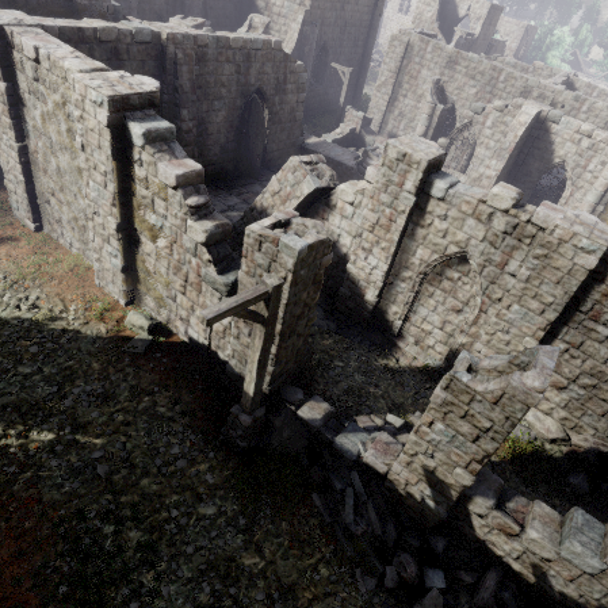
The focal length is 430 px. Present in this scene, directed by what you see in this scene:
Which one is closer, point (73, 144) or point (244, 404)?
point (244, 404)

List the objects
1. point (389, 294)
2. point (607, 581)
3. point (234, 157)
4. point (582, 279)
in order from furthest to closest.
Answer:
point (234, 157)
point (389, 294)
point (582, 279)
point (607, 581)

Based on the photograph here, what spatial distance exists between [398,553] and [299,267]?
6.00m

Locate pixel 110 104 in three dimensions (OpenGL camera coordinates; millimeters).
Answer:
(-4048, 4250, -9589)

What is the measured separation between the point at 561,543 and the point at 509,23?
187ft

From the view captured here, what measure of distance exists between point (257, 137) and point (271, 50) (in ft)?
11.9

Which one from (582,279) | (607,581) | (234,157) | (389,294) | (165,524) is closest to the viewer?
(607,581)

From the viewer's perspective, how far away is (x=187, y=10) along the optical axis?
83.5 feet

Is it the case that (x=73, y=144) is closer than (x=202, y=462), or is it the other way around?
(x=202, y=462)

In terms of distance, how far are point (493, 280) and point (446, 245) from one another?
1.60 meters

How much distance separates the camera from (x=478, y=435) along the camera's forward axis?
706 centimetres

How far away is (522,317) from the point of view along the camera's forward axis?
35.4 ft

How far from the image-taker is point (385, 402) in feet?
40.0

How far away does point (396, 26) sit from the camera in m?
57.7

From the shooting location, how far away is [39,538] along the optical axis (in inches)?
324

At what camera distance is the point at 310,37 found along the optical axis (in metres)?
27.7

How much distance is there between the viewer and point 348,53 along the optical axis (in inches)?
1306

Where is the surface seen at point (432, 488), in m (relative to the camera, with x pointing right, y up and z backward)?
(2.53, -3.56, -8.30)

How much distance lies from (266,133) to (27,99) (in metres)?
10.9

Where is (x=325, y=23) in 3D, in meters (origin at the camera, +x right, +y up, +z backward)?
(1.58, 19.10, -28.89)

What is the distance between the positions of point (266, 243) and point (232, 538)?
5.76 meters

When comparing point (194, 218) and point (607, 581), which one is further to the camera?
point (194, 218)

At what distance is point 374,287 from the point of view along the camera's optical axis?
1351 cm
